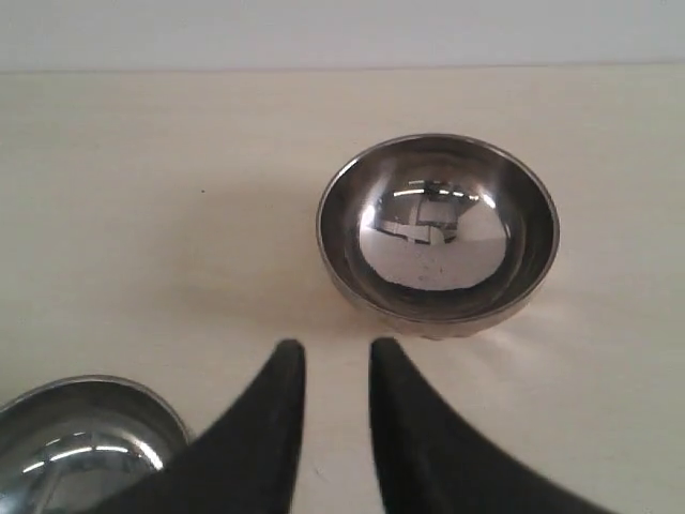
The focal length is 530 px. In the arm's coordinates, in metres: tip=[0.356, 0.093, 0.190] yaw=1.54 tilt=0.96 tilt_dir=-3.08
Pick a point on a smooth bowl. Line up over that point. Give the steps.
Smooth bowl: pixel (439, 225)
Going straight down, the gripper lands at: (382, 503)
Gap right in the image ≈ 0.044 m
Gap up in the image ≈ 0.150 m
Image right, in the arm's axes = (cos(yaw), sin(yaw)) = (cos(1.54), sin(1.54)) = (0.031, 1.000)
Image up, in the arm's axes = (-sin(yaw), cos(yaw)) = (-1.000, 0.031)
Move = gap right * image right + gap up * image up = 0.044 * (0.031, 1.000) + 0.150 * (-1.000, 0.031) = (-0.149, 0.049) m
New position = tip + move = (0.356, 0.093) + (-0.149, 0.049) = (0.207, 0.142) m
Distance to move = sqrt((-0.149)^2 + 0.049^2) = 0.157 m
Lined up to begin with (within 0.02 m)? 0.157 >= 0.02, so no
